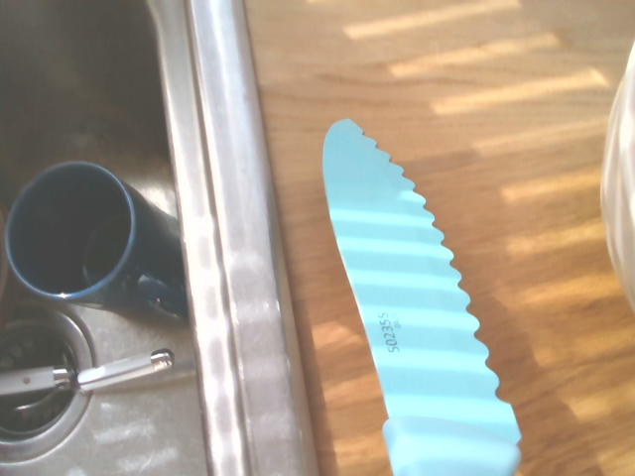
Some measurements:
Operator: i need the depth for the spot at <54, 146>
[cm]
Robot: Roughly 53.7 centimeters.
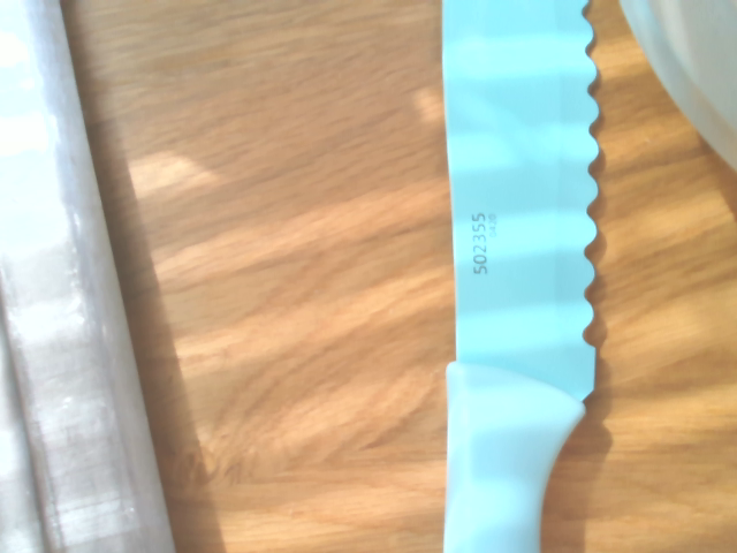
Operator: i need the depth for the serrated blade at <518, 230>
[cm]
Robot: Roughly 16.7 centimeters.
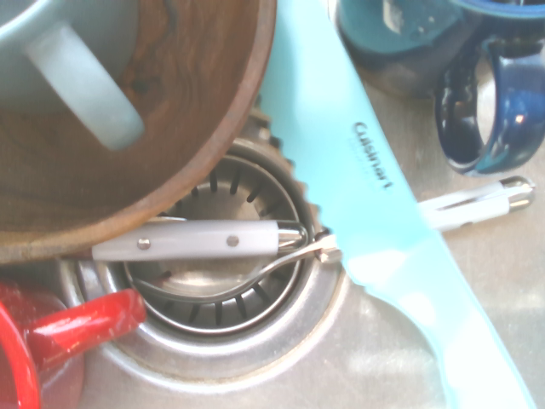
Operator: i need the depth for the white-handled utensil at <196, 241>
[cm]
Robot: Roughly 20.2 centimeters.
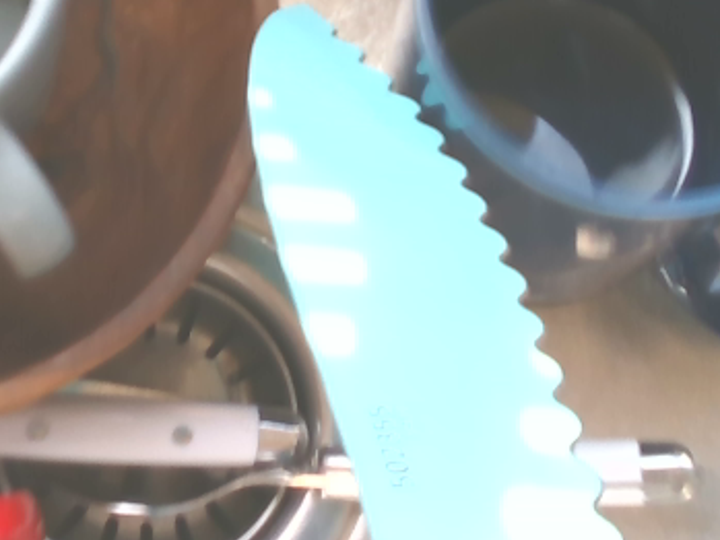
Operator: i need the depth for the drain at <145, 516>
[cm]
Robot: Roughly 31.4 centimeters.
